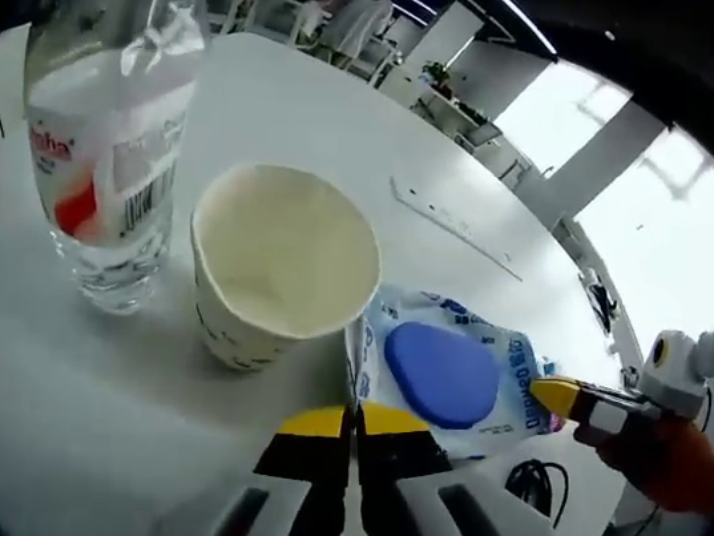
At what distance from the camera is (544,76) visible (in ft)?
9.04

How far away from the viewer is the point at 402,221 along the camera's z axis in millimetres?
302

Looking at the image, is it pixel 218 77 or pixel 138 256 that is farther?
pixel 218 77

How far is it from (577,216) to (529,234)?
2.26 meters

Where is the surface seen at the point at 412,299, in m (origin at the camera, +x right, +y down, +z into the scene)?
(0.043, 0.024, 0.214)

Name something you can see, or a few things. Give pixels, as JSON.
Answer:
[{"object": "clear packet", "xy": [452, 377]}]

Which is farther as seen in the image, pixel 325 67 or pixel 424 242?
pixel 325 67

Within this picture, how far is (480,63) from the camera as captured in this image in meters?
3.95

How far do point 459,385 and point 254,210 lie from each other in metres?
0.17

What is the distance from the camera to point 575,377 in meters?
0.38

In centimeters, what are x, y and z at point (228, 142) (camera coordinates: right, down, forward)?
(-12.0, -11.8, 22.5)

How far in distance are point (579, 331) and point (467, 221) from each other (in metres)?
0.48

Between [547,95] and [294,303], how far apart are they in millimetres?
4454

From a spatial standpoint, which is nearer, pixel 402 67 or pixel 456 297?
pixel 456 297

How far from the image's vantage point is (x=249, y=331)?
7.0 cm

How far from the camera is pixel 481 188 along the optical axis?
0.65 meters

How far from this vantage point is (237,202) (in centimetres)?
9.9

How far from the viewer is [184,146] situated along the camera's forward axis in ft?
0.63
